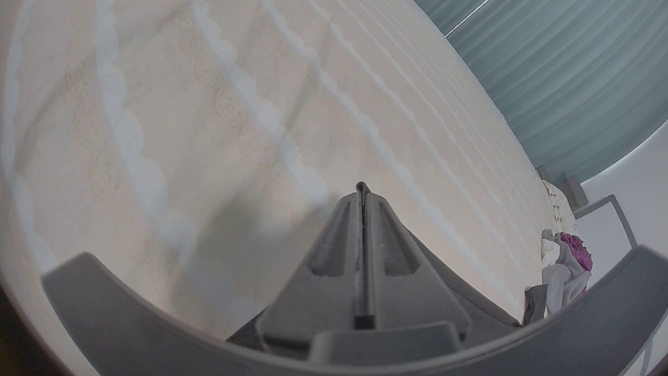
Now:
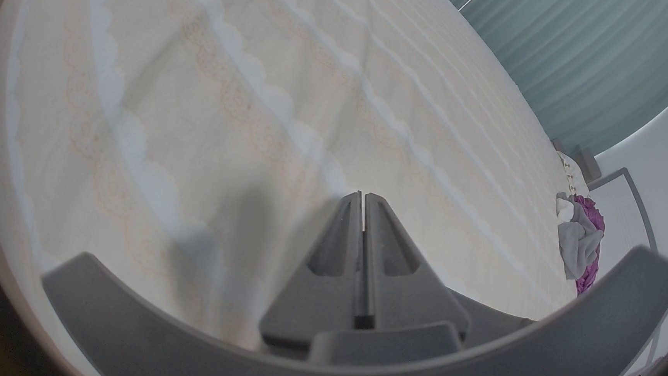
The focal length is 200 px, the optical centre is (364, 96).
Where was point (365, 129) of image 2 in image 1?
[275, 222]
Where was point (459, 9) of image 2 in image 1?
[446, 34]
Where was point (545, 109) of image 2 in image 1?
[533, 137]
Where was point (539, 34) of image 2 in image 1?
[528, 61]
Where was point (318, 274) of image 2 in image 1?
on the gripper
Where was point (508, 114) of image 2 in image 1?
[494, 153]
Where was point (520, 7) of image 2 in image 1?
[509, 34]
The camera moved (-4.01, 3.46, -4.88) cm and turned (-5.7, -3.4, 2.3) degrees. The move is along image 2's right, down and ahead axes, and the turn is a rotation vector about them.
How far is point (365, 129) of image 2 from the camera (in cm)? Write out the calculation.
Match in image 1: (275, 222)
Lens distortion: too large to triangulate
Depth ≈ 14.8 cm
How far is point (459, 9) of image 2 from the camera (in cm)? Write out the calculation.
Match in image 1: (446, 34)
Lens distortion: too large to triangulate
Depth ≈ 127.1 cm
